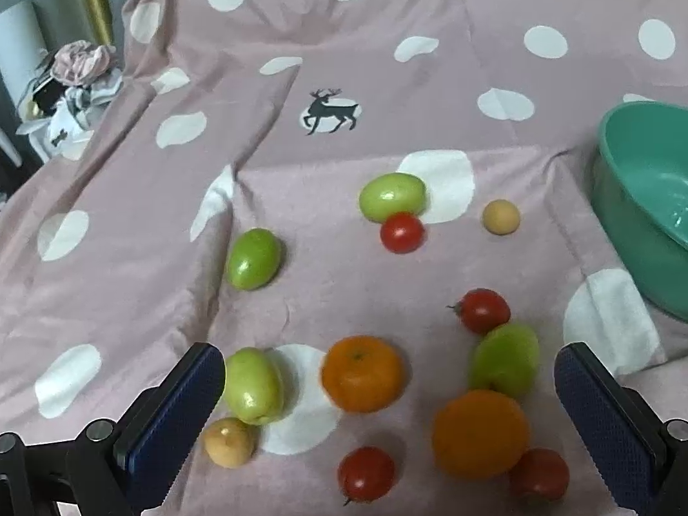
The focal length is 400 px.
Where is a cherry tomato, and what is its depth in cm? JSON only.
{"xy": [403, 233], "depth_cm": 27.7}
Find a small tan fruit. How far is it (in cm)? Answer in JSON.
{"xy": [227, 439], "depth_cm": 17.3}
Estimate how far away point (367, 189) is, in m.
0.297
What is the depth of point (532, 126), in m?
0.397
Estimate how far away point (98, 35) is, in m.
0.825
